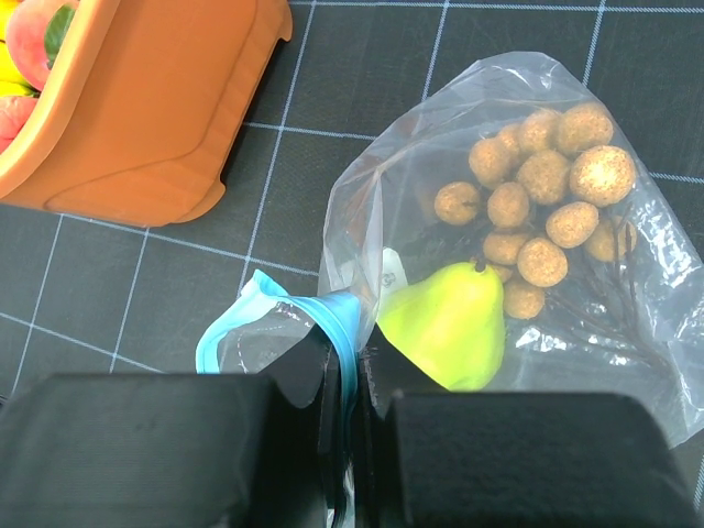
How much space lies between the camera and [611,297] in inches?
10.11

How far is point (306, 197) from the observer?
331 mm

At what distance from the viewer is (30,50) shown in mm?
301

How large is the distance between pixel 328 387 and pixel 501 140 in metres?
0.232

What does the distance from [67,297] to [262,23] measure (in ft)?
0.968

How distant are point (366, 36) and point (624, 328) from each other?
27.3cm

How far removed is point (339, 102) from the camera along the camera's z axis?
33.2 centimetres

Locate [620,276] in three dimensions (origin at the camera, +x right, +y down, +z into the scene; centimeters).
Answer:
(16.0, 0.8, 25.6)

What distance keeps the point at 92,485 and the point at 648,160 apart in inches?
12.56

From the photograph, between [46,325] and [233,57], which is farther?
[46,325]

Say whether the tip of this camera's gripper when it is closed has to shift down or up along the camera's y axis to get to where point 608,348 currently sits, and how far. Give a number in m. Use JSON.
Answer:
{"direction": "down", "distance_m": 0.033}

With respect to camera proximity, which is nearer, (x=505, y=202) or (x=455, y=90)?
(x=505, y=202)

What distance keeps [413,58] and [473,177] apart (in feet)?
0.368

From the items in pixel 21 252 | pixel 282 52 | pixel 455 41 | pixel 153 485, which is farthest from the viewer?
pixel 21 252

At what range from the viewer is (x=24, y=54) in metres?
0.303

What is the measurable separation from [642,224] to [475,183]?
101 millimetres

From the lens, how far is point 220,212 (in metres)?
0.352

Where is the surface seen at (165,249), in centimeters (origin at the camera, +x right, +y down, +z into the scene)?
(-16.0, -1.2, 36.4)

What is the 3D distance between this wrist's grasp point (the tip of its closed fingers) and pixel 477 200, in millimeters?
157

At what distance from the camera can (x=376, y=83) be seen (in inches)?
12.75

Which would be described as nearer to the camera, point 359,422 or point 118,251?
point 359,422

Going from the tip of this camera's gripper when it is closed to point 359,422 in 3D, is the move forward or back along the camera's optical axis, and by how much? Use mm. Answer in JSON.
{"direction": "back", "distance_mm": 63}

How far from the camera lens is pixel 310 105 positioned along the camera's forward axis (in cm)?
33.9

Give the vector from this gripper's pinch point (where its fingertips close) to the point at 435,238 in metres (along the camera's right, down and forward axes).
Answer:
(0.056, -0.035, 0.133)

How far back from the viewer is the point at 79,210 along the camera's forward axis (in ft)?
0.872

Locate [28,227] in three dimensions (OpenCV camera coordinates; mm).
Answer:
(-318, -35, 416)

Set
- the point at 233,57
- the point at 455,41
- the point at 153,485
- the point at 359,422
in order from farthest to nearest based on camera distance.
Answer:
1. the point at 455,41
2. the point at 233,57
3. the point at 359,422
4. the point at 153,485
